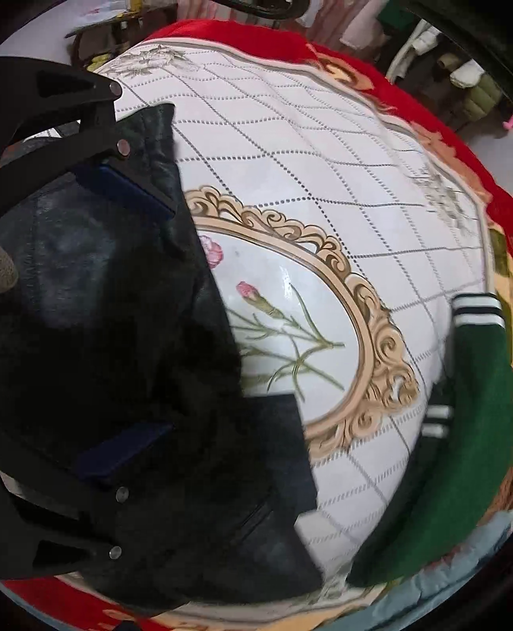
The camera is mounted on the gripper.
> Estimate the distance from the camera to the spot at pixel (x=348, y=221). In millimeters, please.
From where the picture was taken, the spot at pixel (x=348, y=221) is about 195 mm away.
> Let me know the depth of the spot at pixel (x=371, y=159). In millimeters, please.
Measured from the camera, the spot at pixel (x=371, y=159) is 209 mm away.
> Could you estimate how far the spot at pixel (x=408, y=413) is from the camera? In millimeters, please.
The z-distance from the camera to the spot at pixel (x=408, y=413) is 170 mm.
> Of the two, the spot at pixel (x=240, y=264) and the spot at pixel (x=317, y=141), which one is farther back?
Looking at the spot at pixel (x=240, y=264) and the spot at pixel (x=317, y=141), the one further back is the spot at pixel (x=317, y=141).
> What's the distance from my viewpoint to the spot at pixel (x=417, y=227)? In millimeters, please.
The spot at pixel (x=417, y=227) has a depth from the camera of 198 mm.
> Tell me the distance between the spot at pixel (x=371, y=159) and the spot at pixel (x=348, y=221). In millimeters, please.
The Euclidean distance from the spot at pixel (x=371, y=159) to the spot at pixel (x=348, y=221) measures 107 mm.
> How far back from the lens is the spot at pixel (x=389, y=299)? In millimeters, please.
The distance between the lens and the spot at pixel (x=389, y=299) is 187 mm.
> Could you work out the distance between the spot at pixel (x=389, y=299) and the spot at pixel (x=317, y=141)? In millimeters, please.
Going straight from the spot at pixel (x=389, y=299) to the spot at pixel (x=317, y=141) covers 188 mm.
